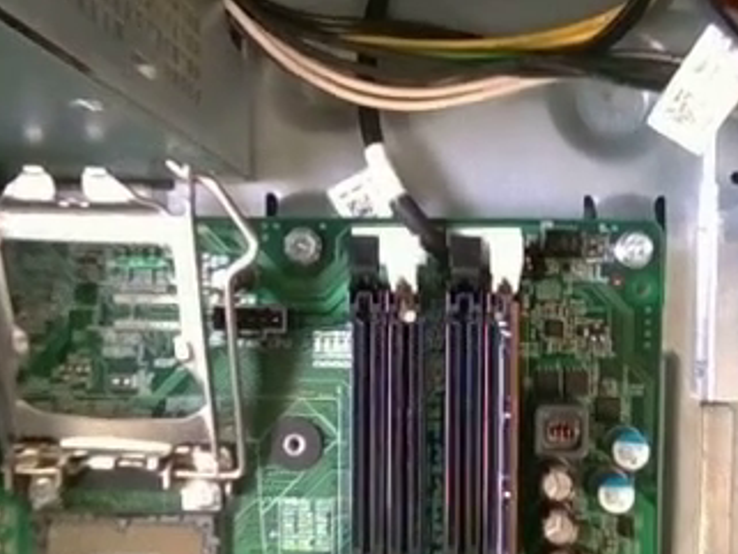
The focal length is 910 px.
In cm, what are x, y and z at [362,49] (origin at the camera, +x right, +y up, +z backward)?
(-0.1, 4.7, -19.6)

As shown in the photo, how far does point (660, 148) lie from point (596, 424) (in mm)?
65

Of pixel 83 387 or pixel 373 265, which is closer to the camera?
pixel 373 265

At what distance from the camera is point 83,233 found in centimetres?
18.1

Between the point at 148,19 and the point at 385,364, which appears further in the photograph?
the point at 385,364

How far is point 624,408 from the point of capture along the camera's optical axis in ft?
0.63

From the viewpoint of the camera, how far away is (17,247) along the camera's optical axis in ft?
0.64

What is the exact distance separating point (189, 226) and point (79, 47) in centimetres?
5.9

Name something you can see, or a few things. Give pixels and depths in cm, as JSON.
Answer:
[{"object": "ram", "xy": [470, 497], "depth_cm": 18.9}]

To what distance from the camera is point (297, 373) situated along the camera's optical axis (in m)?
0.20

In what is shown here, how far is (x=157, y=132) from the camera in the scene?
157mm

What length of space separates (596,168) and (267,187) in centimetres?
7.5

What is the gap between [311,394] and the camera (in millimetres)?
199

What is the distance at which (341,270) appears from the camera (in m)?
0.20

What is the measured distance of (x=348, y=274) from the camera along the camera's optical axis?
0.656ft

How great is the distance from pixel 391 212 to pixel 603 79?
0.05 metres

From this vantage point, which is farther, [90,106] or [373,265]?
[373,265]

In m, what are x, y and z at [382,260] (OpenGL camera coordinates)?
(0.003, 0.003, -0.184)
